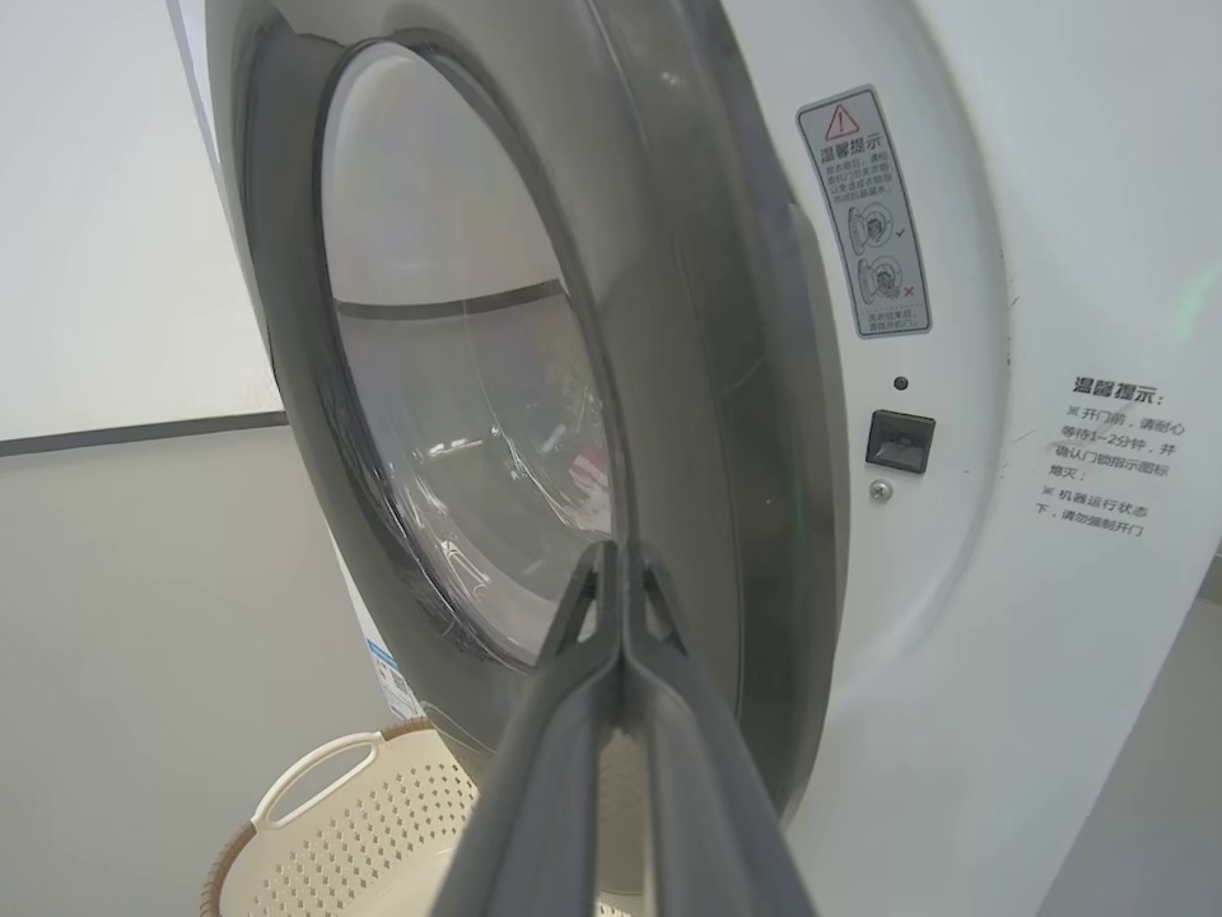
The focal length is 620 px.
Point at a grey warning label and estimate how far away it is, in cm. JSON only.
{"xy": [840, 122], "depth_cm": 18.7}
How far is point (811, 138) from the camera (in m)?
0.194
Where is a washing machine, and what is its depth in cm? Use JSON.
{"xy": [898, 380], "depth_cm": 20.7}
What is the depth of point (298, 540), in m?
1.028
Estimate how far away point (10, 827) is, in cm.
56.5
